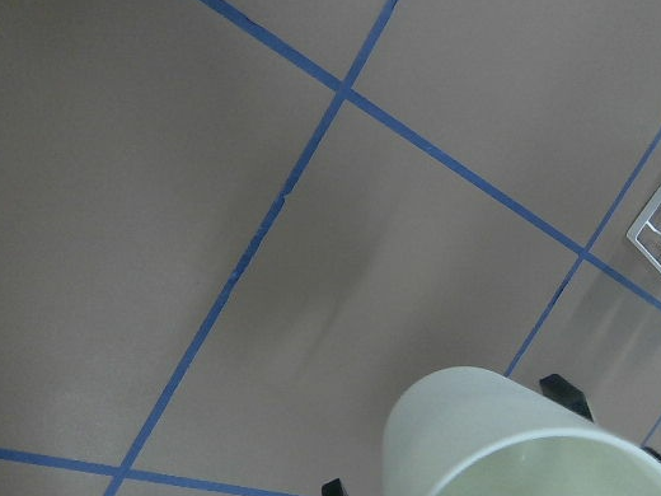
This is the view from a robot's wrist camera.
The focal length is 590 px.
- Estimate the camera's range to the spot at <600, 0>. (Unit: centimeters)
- 57.8 centimeters
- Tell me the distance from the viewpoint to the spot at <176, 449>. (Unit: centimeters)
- 56.5 centimeters
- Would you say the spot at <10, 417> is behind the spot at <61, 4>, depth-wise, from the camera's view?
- yes
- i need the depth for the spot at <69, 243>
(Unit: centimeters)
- 45.2 centimeters
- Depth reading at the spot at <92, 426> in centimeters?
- 51.8 centimeters
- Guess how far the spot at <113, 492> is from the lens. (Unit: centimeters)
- 55.4 centimeters
